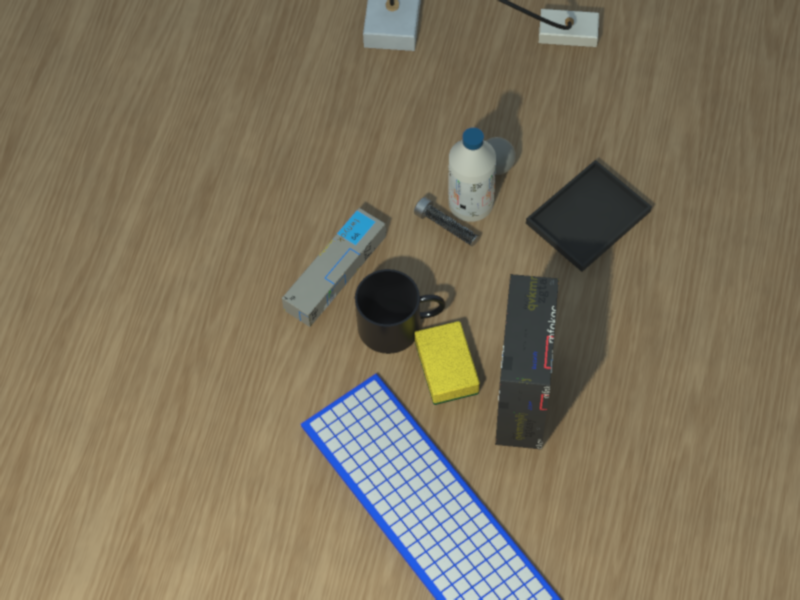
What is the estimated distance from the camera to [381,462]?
2.26 meters

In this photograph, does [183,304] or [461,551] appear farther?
[183,304]

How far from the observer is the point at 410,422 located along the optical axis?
229.2cm

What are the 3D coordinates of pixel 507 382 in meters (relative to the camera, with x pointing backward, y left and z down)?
(-2.108, -0.137, 0.105)

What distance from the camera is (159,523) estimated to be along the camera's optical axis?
2.24 metres

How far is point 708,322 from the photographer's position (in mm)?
2371

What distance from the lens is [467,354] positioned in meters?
2.31

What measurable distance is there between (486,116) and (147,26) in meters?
0.57

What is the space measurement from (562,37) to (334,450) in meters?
0.78

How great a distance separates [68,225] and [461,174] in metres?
0.60

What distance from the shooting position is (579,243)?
2.44 metres

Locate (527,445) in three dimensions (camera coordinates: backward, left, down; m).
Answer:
(-2.276, -0.176, 0.200)

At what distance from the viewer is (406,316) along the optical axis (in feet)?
7.81

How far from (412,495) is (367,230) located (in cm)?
41.0

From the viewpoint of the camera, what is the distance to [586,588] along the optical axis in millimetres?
2187

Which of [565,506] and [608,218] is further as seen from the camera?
[608,218]
